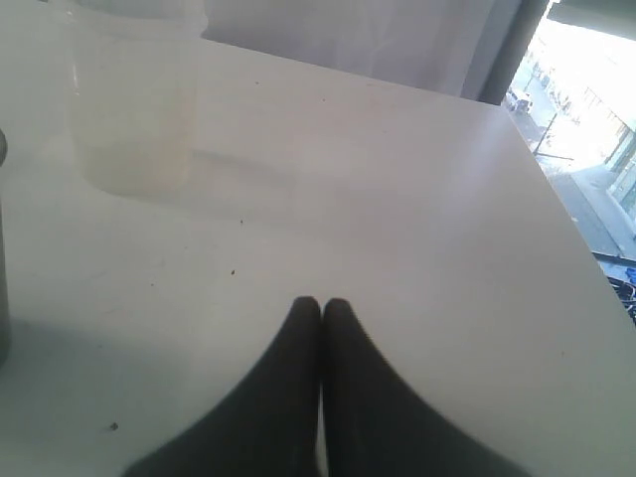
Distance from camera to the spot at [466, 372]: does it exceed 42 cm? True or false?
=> False.
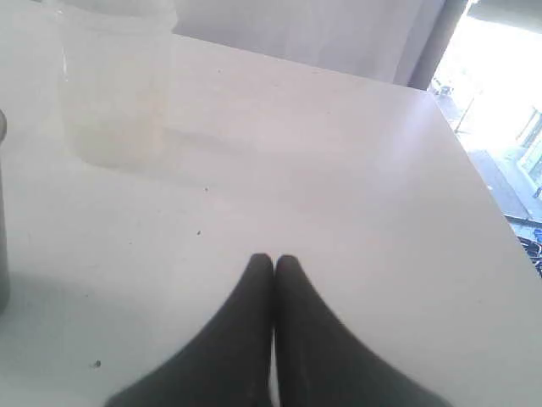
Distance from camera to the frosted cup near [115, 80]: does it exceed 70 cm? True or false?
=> False.
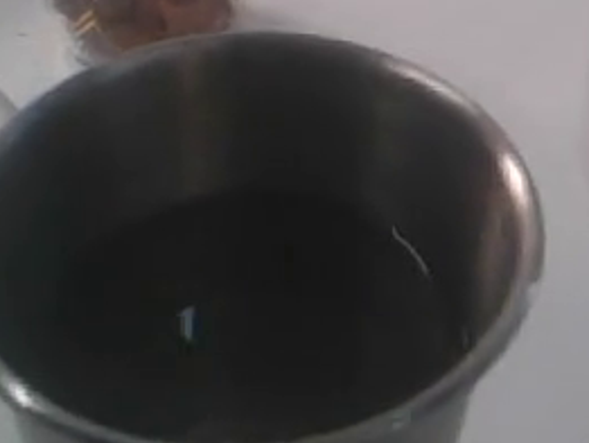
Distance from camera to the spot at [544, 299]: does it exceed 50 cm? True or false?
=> False.
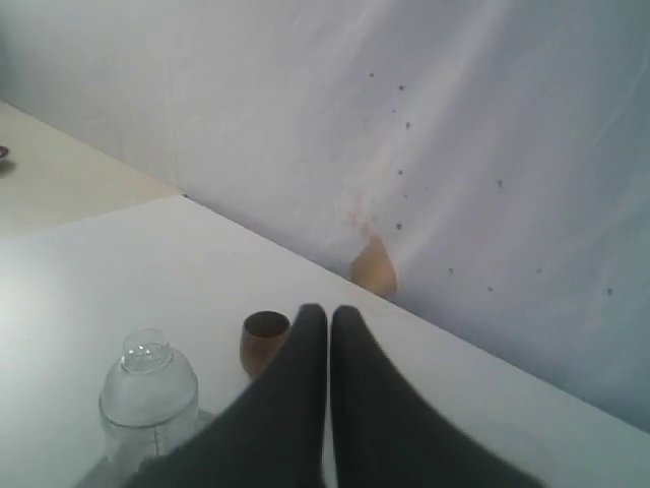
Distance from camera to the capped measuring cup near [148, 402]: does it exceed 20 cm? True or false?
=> True.
